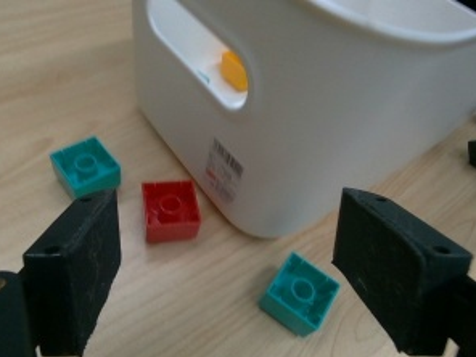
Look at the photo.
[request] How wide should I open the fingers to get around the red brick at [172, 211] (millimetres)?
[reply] Around 32 mm across.
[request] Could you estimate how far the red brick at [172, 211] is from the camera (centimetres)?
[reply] Around 21.5 cm.
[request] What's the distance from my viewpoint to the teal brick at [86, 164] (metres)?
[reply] Somewhere near 0.220 m.
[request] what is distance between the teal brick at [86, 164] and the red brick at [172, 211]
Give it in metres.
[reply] ~0.063 m
